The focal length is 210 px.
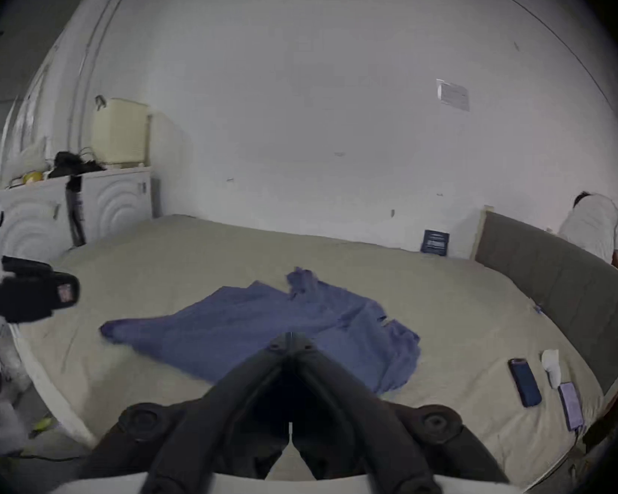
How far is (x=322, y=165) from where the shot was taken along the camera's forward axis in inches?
43.58

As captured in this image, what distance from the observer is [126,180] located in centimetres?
91.6

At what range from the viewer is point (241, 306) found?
462 millimetres

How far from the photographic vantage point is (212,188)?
1221mm

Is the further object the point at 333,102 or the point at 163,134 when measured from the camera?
the point at 163,134

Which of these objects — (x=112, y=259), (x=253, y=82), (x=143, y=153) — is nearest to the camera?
(x=112, y=259)

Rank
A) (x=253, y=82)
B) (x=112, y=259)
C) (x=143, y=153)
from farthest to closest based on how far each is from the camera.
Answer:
(x=143, y=153)
(x=253, y=82)
(x=112, y=259)

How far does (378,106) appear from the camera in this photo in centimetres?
96.1

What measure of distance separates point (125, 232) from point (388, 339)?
1.220 meters

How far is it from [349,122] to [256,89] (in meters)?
0.583

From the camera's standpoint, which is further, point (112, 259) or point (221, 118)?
point (221, 118)

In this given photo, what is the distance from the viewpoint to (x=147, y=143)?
1156 mm

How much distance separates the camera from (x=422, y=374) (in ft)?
1.087

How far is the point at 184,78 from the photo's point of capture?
3.224 feet

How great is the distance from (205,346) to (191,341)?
33 millimetres

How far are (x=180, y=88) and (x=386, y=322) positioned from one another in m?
1.764

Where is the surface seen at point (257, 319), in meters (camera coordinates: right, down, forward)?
(-0.108, 0.157, 0.431)

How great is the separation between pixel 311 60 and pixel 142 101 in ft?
4.435

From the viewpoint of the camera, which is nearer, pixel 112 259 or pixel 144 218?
pixel 112 259

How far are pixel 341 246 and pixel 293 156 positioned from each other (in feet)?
1.843

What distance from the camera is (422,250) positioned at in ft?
3.836

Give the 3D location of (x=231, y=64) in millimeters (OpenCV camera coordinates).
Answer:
(-463, -1156, 942)

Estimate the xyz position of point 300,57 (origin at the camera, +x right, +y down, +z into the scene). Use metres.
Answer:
(-0.029, -1.097, 0.905)
